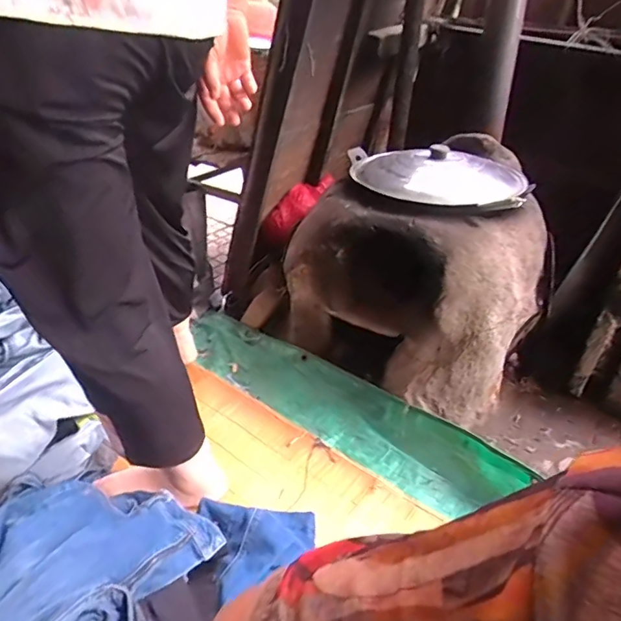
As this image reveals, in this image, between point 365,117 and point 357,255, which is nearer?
point 357,255

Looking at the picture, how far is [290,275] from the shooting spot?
1.11 meters

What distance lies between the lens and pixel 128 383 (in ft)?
2.15

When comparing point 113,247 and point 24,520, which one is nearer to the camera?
point 113,247

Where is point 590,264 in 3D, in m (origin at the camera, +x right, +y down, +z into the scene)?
(0.617, -0.102, 1.086)

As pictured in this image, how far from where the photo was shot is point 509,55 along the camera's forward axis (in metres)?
1.18

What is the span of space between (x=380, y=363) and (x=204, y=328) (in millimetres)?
487

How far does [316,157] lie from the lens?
4.582 ft

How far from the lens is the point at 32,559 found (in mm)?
603

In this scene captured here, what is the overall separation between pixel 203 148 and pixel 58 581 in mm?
1070

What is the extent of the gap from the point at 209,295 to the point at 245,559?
0.84 m

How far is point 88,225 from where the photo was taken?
1.781ft

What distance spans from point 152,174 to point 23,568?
527mm

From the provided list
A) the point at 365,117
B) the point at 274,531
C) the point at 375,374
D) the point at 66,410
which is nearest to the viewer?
the point at 274,531

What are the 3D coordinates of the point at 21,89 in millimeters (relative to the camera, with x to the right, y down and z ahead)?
(-238, -183, 406)

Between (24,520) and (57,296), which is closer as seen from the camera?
(57,296)

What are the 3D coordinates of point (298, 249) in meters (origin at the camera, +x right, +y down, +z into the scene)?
(-0.026, -0.132, 1.062)

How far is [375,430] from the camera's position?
104.3 centimetres

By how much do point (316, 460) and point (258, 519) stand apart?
22.5 cm

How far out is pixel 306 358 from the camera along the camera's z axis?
1185mm

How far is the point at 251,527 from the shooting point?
75.4cm

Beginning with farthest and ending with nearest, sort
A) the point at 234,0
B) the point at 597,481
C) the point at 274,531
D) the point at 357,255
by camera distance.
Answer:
1. the point at 357,255
2. the point at 274,531
3. the point at 234,0
4. the point at 597,481

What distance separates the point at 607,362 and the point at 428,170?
0.62m
